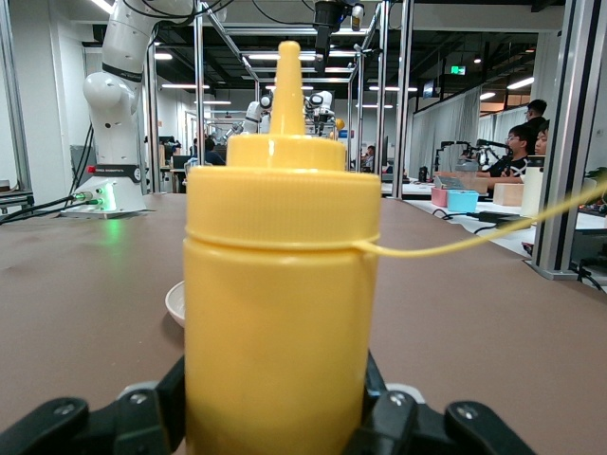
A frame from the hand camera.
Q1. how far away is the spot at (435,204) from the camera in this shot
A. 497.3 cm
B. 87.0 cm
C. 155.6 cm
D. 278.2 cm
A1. C

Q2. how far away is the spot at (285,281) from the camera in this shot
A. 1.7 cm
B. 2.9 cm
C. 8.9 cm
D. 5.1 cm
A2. C

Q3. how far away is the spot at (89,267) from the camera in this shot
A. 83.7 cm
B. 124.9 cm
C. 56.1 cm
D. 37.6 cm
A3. C

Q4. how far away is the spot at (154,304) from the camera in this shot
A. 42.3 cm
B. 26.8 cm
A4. A

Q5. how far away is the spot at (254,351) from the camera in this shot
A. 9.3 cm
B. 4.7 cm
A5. A

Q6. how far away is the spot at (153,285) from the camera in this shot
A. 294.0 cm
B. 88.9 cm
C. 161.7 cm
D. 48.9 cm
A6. D

